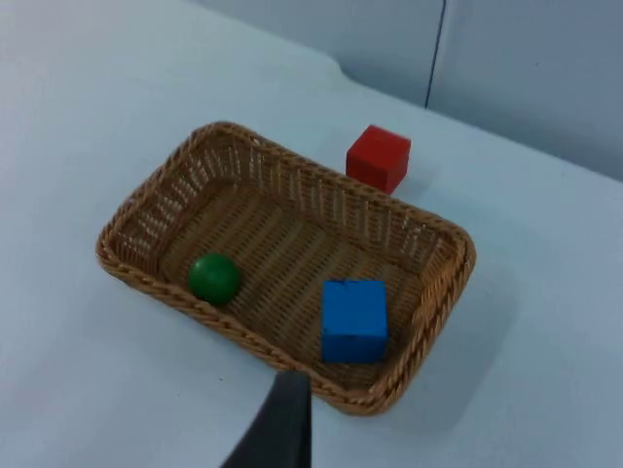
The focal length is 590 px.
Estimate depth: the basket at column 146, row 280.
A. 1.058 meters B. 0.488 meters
B
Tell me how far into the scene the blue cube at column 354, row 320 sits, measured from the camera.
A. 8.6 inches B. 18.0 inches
B
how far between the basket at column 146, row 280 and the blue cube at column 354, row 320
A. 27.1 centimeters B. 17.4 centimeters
B
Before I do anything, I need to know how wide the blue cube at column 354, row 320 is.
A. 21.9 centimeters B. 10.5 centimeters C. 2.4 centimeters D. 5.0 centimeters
D
